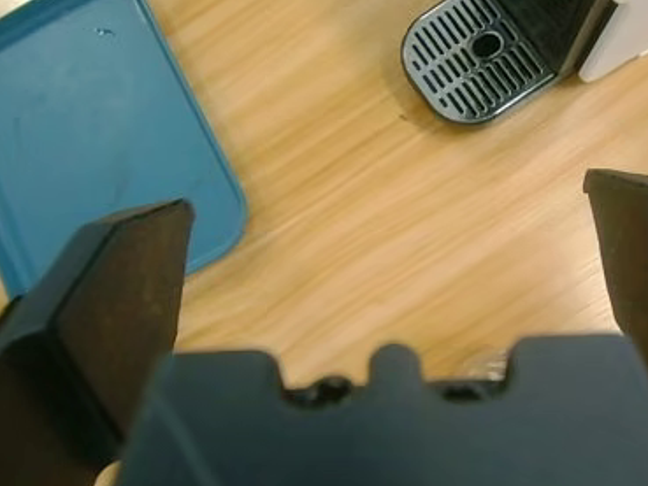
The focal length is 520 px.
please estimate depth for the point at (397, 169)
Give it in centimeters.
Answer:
Maybe 34.8 cm.
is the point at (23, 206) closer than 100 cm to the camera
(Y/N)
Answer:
Y
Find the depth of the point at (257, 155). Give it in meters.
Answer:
0.369 m, roughly.
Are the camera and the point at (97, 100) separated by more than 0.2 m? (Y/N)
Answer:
Y
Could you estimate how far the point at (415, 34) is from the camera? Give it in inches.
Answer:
Roughly 13.0 in from the viewpoint.
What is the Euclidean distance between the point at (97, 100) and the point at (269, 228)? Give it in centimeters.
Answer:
Just about 15.9 cm.
